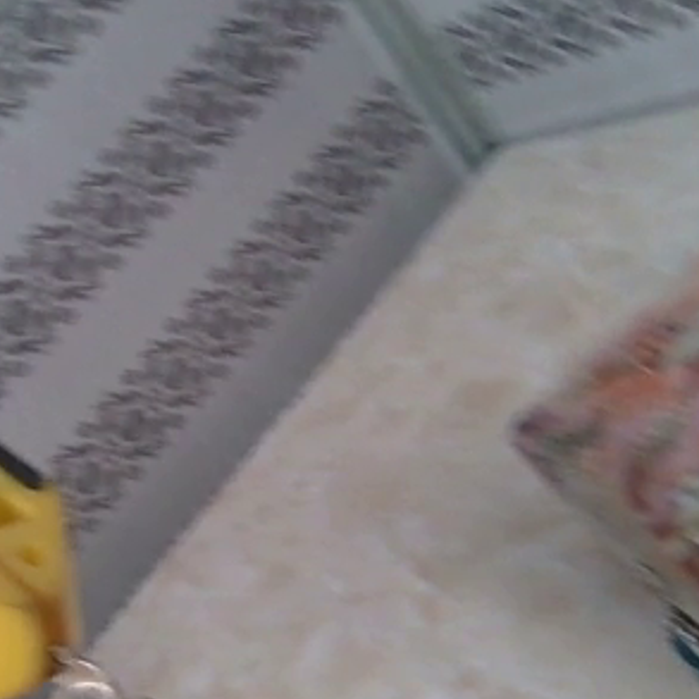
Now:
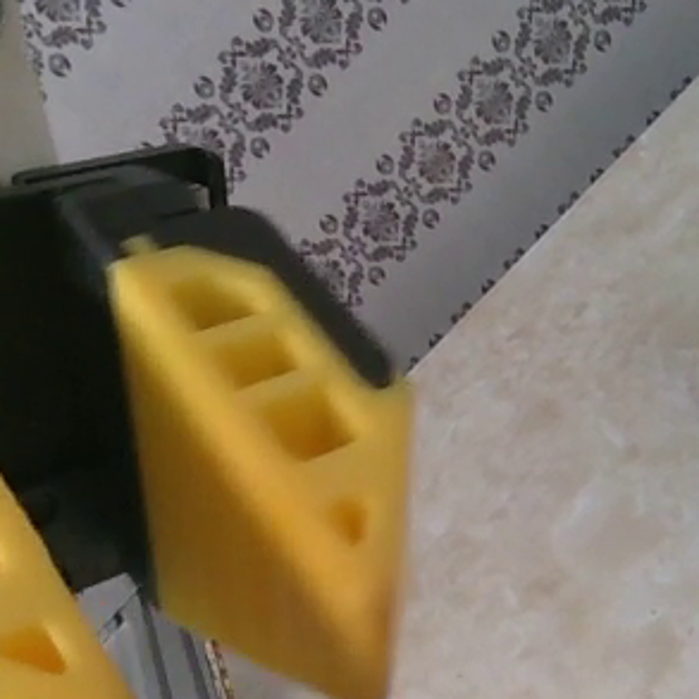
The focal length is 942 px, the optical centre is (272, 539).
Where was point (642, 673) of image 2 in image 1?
out of view
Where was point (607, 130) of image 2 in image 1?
[317, 343]
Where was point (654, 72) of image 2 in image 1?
[346, 296]
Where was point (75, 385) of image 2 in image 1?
out of view
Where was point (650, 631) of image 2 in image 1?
out of view
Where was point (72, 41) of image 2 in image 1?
out of view
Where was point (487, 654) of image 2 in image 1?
out of view
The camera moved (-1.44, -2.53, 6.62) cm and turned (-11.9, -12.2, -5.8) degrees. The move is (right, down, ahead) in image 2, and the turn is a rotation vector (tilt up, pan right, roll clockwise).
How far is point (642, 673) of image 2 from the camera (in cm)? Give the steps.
In image 1: out of view, so can't triangulate
Depth by eye ~ 39.1 cm
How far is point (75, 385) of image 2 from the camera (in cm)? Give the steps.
In image 1: out of view, so can't triangulate
Depth by eye ~ 14.9 cm
